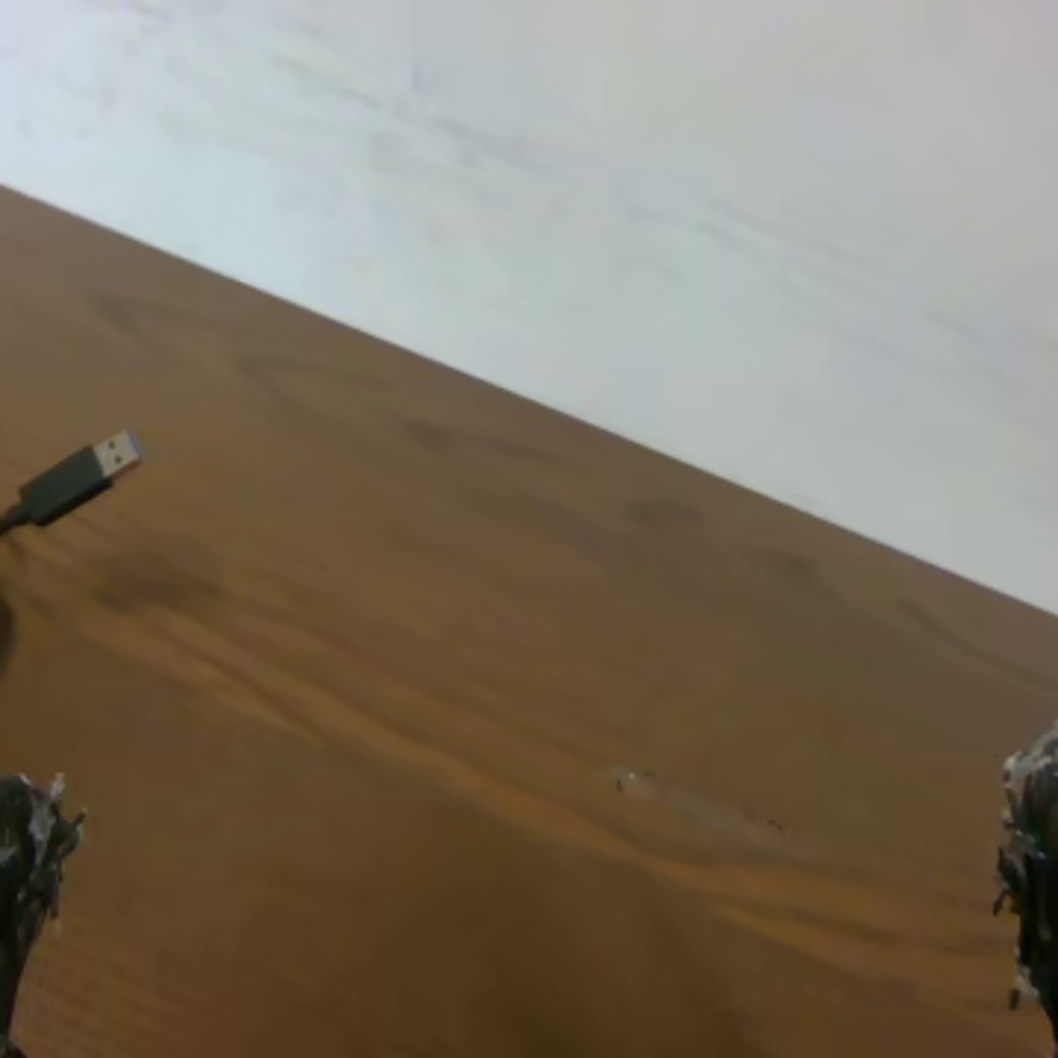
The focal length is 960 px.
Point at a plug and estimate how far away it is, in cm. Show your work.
Pixel: (89, 465)
Opposite edges: (13, 520), (137, 441)
Span in the image = sqrt((137 - 13)**2 + (520 - 441)**2) = 147 px
Actual span ~ 4.7 cm
Distance from the camera = focal length * actual span / span in the image = 960 * 4.7 / 147 = 30.7 cm
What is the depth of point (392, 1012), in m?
0.255
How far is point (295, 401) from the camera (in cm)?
52.1
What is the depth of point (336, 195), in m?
0.594
